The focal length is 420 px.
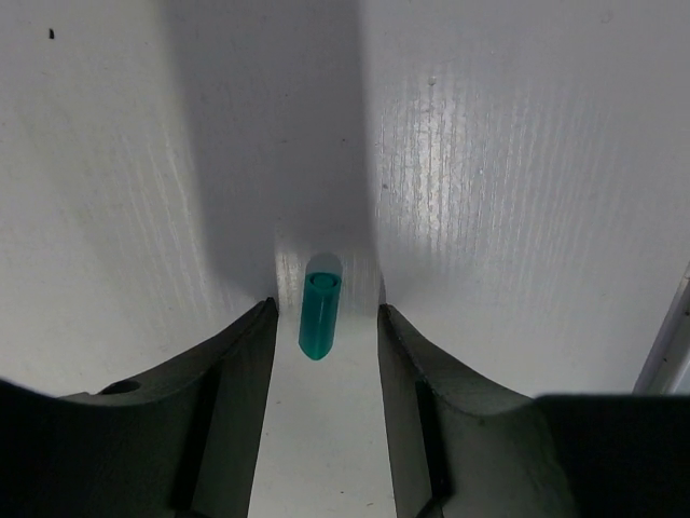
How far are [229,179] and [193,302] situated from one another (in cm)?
4.8

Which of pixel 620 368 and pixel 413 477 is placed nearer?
pixel 413 477

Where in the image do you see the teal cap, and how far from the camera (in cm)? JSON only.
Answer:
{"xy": [319, 315], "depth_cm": 14.1}

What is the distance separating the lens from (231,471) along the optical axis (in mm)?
93

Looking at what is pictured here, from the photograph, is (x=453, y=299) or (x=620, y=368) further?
(x=620, y=368)

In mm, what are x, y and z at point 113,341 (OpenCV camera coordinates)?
(-83, 29, 152)

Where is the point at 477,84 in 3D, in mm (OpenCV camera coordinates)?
(35, -47, 111)

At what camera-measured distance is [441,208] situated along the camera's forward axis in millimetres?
131

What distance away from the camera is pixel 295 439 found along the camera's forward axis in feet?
0.626

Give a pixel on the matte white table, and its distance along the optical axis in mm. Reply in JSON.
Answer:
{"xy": [518, 162], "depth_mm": 124}

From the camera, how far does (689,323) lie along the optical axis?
0.549 feet

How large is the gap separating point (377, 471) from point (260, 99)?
0.182 m

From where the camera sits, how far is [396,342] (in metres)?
0.105

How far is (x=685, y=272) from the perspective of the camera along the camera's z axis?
152 millimetres

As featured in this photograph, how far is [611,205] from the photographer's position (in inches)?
5.29

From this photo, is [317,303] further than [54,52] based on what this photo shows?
Yes

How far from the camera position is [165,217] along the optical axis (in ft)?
0.414

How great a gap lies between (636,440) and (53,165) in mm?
138

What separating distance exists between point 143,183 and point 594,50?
12.7cm
